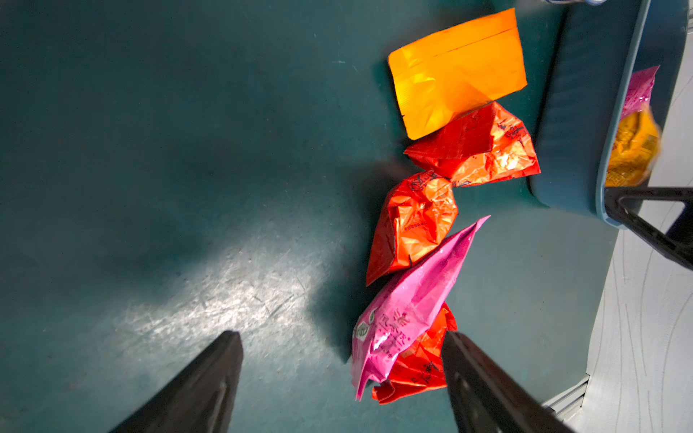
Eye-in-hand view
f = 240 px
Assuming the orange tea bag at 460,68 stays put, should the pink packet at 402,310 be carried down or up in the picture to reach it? up
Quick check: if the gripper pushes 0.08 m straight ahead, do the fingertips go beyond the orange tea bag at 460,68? nope
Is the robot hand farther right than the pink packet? nope
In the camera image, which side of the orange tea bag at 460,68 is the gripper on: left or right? left
